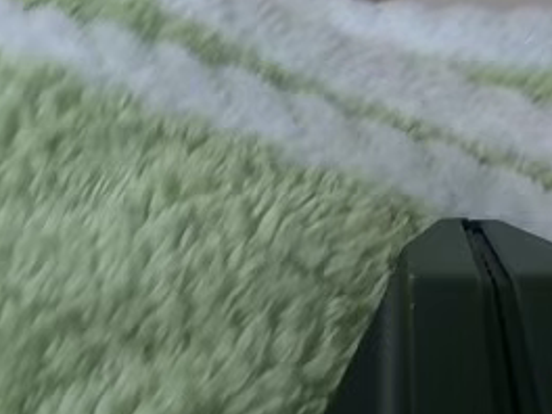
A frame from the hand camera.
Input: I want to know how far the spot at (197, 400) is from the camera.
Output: 0.083 m
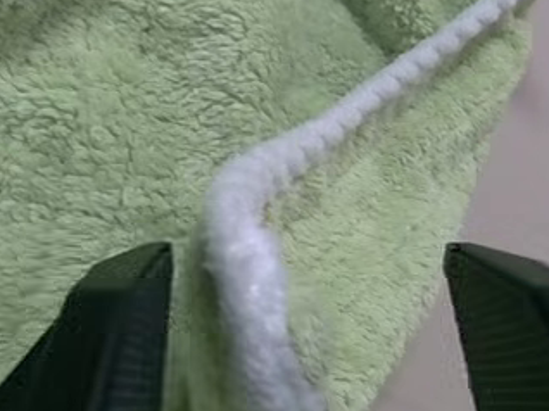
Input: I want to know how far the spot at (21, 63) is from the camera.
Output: 0.112 m
